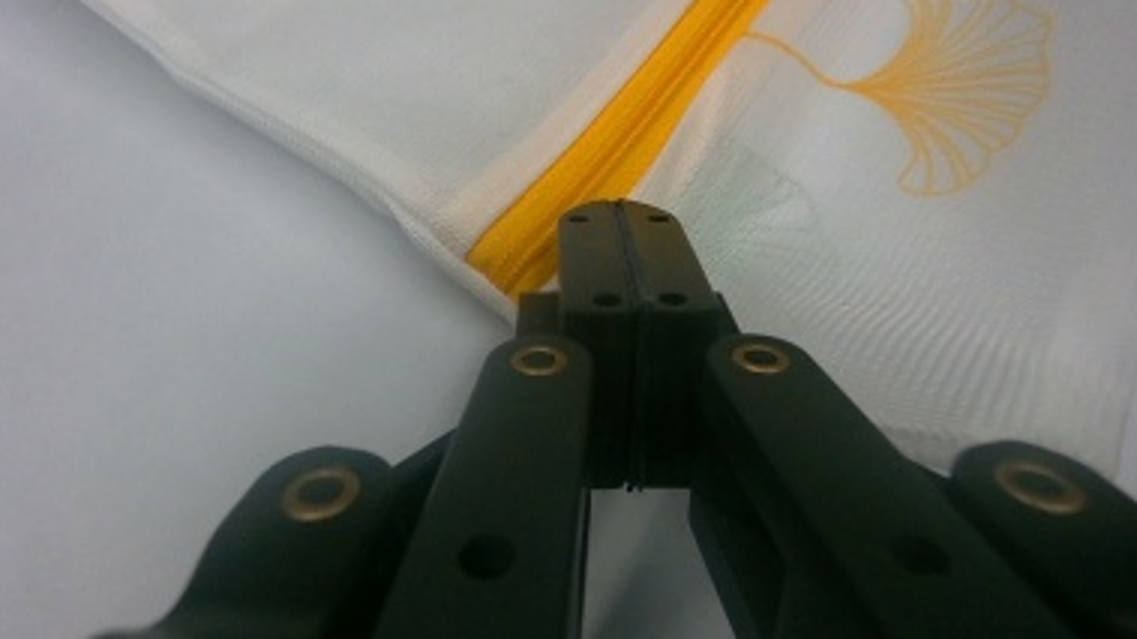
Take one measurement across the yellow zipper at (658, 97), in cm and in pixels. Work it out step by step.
True size ≈ 1.3 cm
Edge pixels: (633, 75), (680, 117)
Size in the image = √((680 − 633)² + (117 − 75)²) = 63 px
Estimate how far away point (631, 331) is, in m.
0.079
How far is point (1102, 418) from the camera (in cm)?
10.3
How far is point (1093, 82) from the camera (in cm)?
13.4
